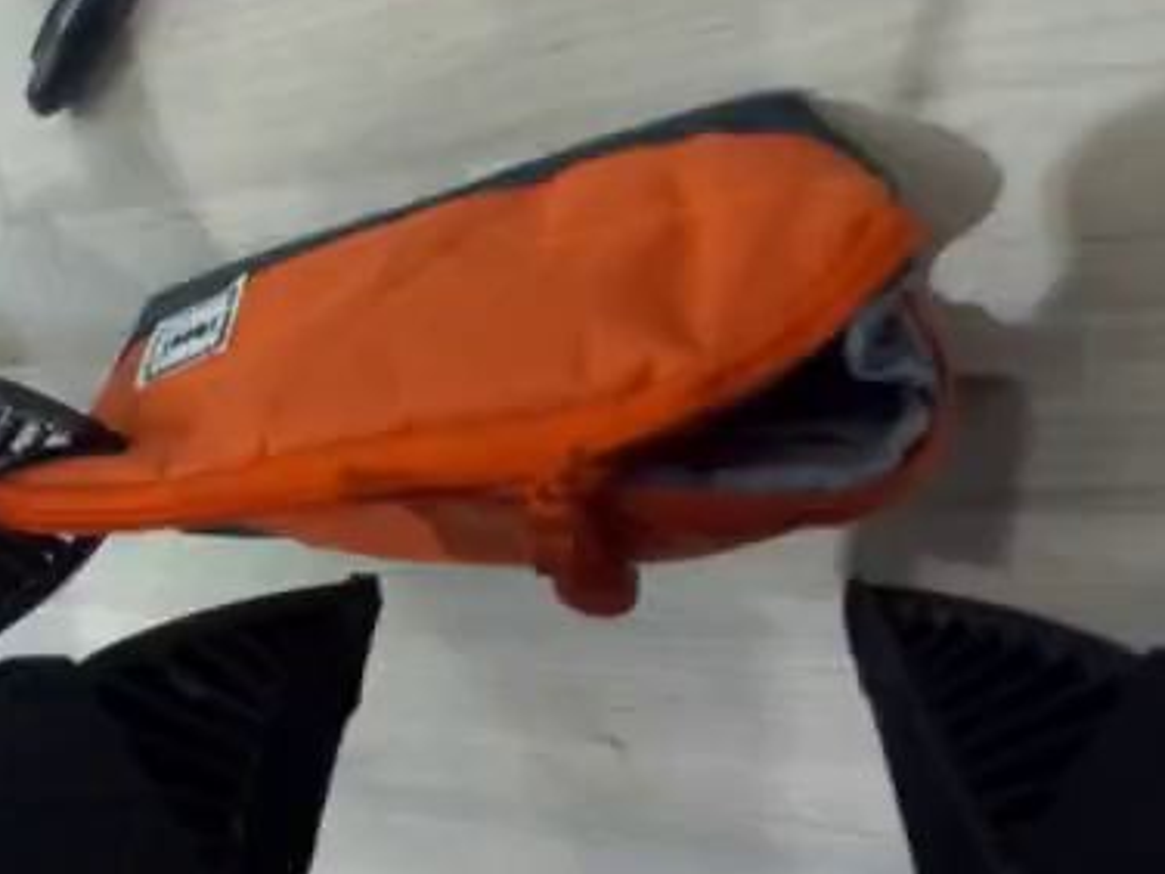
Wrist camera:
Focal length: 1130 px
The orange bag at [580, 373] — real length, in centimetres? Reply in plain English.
Best guess, 15.2 cm.
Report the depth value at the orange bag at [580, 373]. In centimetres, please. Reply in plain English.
Roughly 19.3 cm from the viewpoint.
